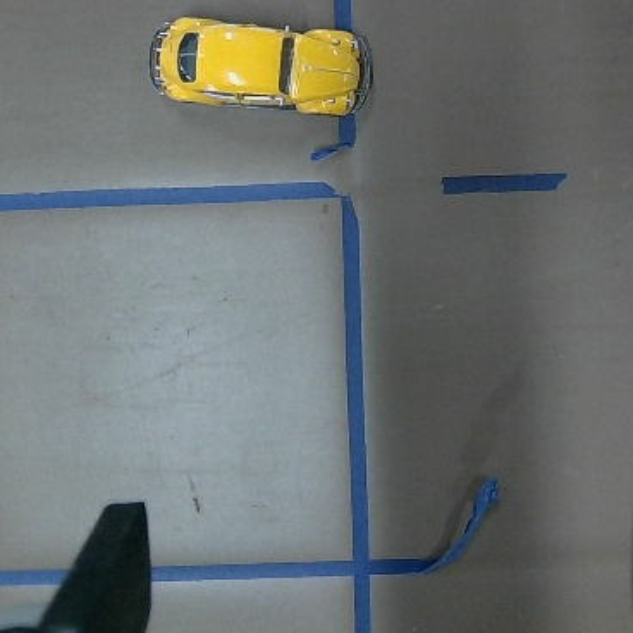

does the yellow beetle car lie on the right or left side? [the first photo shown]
left
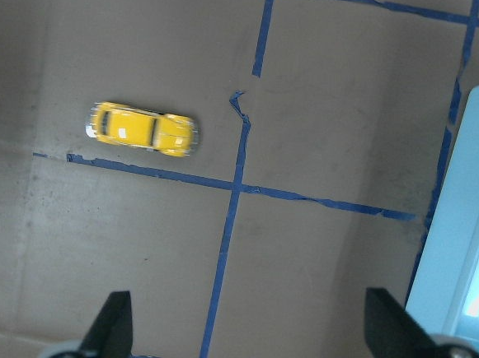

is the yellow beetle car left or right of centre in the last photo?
left
